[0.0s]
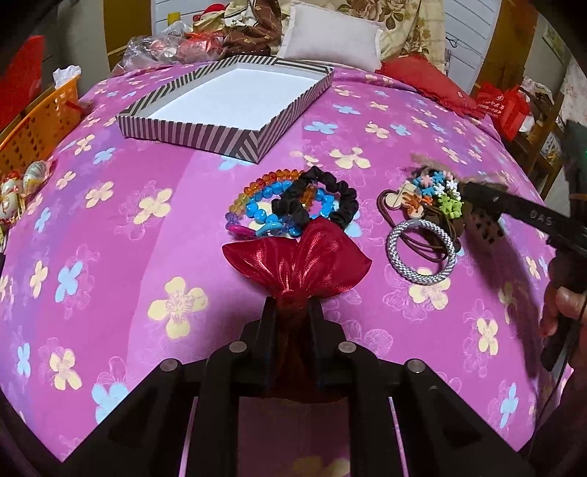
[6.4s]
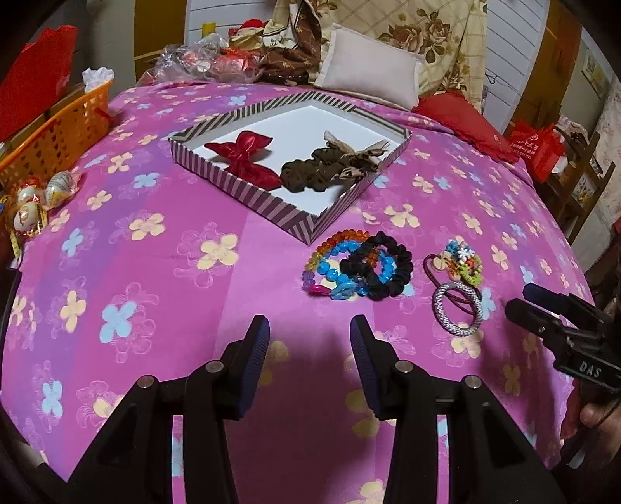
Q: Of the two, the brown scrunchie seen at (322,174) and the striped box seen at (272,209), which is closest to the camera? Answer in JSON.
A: {"estimate": "striped box"}
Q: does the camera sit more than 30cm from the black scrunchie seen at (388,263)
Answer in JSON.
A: {"estimate": false}
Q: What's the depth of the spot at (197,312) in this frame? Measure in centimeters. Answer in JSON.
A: {"estimate_cm": 15.9}
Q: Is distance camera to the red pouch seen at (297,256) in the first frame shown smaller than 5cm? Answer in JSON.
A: {"estimate": false}
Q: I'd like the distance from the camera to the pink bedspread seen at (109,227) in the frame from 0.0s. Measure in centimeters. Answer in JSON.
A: {"estimate_cm": 14.9}
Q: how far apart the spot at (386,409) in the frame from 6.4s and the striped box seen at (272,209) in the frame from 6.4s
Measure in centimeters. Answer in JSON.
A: {"estimate_cm": 17.7}
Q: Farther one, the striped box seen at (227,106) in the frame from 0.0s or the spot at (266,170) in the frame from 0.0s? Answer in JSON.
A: {"estimate": "striped box seen at (227,106) in the frame from 0.0s"}
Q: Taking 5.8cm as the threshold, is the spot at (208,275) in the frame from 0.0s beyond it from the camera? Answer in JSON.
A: {"estimate": true}
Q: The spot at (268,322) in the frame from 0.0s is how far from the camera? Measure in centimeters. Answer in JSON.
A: {"estimate_cm": 9.4}
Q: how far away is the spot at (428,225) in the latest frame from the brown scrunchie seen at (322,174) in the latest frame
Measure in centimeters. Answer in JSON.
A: {"estimate_cm": 13.9}
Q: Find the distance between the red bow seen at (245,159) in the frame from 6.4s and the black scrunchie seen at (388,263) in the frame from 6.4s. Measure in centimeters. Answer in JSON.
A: {"estimate_cm": 19.0}
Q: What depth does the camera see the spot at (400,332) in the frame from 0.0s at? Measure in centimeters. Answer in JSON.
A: {"estimate_cm": 13.1}
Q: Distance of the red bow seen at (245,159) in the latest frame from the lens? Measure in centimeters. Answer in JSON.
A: {"estimate_cm": 24.6}
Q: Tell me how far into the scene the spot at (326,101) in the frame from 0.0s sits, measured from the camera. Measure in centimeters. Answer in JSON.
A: {"estimate_cm": 31.4}
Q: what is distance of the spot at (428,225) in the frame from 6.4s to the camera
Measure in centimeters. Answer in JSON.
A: {"estimate_cm": 26.2}
